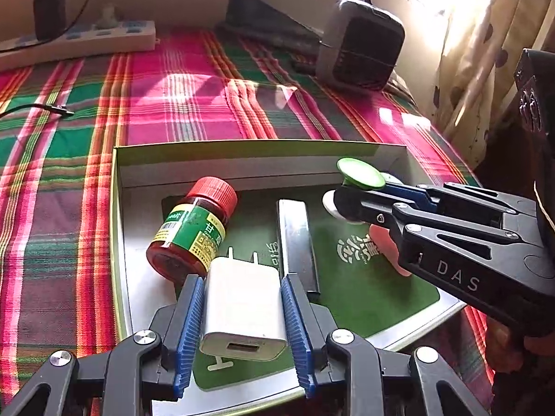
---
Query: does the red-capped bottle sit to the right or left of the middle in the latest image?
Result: Left.
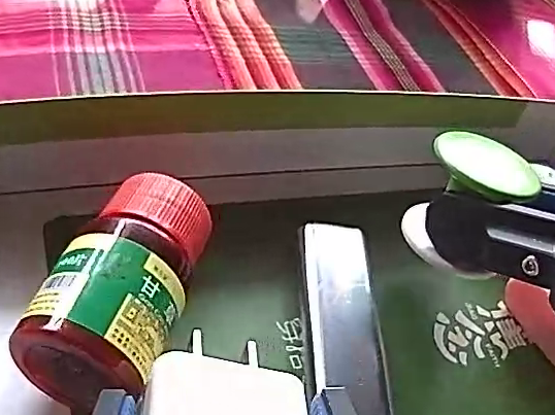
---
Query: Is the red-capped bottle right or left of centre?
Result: Left.
